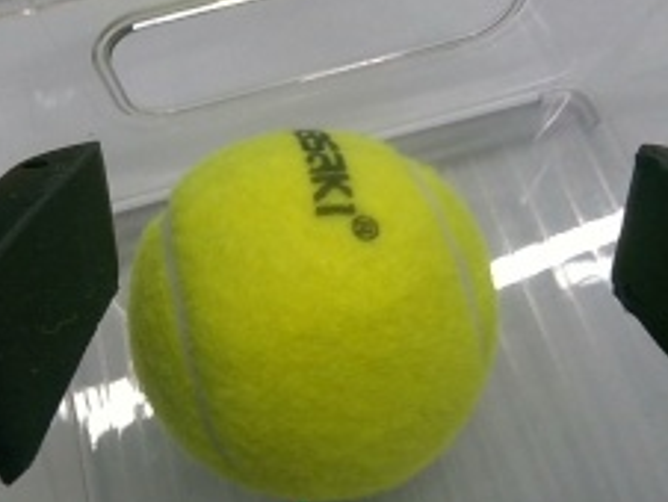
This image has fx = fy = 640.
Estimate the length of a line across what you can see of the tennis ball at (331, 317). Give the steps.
Real size ≈ 5.8 cm
Opposite edges: (131, 317), (495, 317)
Size in pixels = 495 - 131 = 364 px
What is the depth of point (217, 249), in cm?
9.4
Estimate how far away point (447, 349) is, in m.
0.096
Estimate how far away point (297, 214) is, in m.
0.093
